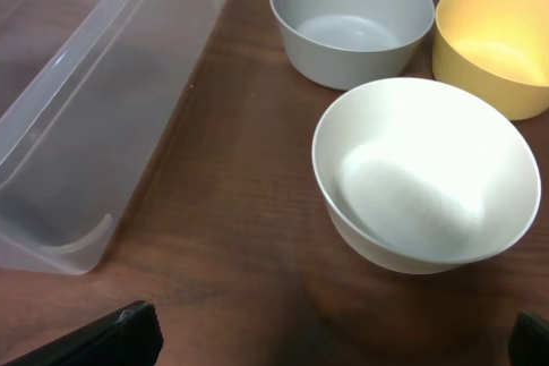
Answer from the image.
The distance between the lens and the yellow bowl at pixel (517, 49) is 31cm.
The distance between the lens and the container at pixel (82, 62) is 15cm.
The left/right displacement of the yellow bowl at pixel (517, 49) relative to the tool tip is 16cm right.
The lateral move that lines the hand up with the container at pixel (82, 62) is 10cm left.
